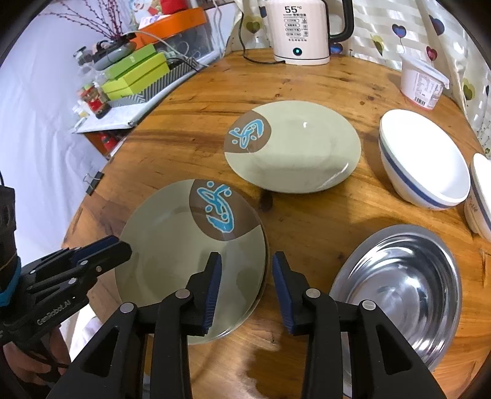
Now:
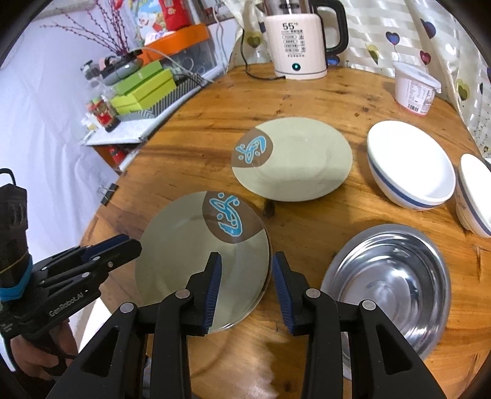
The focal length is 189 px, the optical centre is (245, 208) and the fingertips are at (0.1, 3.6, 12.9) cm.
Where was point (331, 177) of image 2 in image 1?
[338, 167]
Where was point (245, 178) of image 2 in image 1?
[239, 164]
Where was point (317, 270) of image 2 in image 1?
[318, 272]
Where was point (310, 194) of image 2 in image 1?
[313, 185]
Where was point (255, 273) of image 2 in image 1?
[248, 278]
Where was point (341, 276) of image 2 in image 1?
[350, 282]
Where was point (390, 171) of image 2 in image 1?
[406, 163]
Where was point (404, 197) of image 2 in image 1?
[420, 194]
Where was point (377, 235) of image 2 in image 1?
[390, 237]
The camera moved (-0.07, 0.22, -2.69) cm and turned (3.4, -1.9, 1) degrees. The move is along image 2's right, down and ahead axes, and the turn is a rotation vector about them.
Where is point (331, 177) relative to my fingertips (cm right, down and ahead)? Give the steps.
In image 1: (338, 167)
Lens distortion: too large to triangulate
Depth by eye ~ 18.8 cm
Right of the camera ~ 9.4 cm
Down from the camera ~ -3.4 cm
Offset = (right, down, depth) - fingertips = (9.4, -3.4, 18.8) - (0.1, 3.6, 12.9) = (9.3, -7.0, 5.9) cm
Between the fingers? no
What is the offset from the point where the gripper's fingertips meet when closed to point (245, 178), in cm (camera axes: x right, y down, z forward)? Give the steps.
In image 1: (239, 164)
Lens distortion: small
Without the rotation = (239, 164) rotated by (-3.4, 1.9, -1) degrees = (245, 176)
Parallax in y = 176 - 178 = -2 px, too small to triangulate
Depth by eye ~ 21.4 cm
Right of the camera = (x - centre x) * depth / focal length = (245 - 245) * 21.4 / 189 = 0.0 cm
Down from the camera = (y - centre y) * depth / focal length = (178 - 208) * 21.4 / 189 = -3.4 cm
Offset = (right, down, depth) - fingertips = (0.0, -3.4, 21.4) - (0.1, 3.6, 12.9) = (-0.1, -7.0, 8.5) cm
Between the fingers? no
